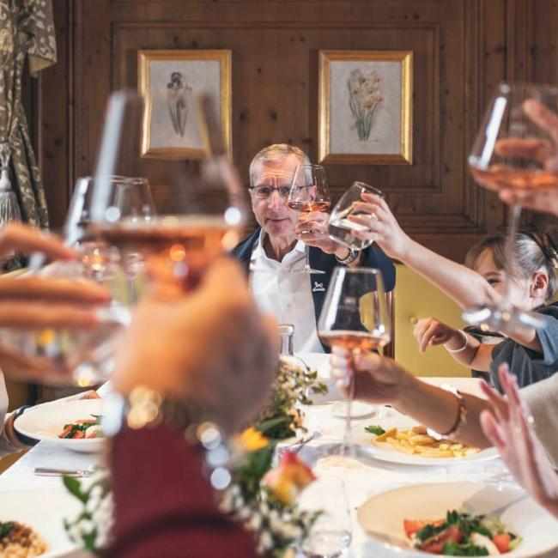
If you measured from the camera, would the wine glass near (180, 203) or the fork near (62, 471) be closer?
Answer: The wine glass.
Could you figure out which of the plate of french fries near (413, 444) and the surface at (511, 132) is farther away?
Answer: The plate of french fries near (413, 444).
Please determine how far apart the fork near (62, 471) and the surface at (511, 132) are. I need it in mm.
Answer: Approx. 793 mm.
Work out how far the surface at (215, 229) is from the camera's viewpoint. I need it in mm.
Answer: Approx. 968 mm.
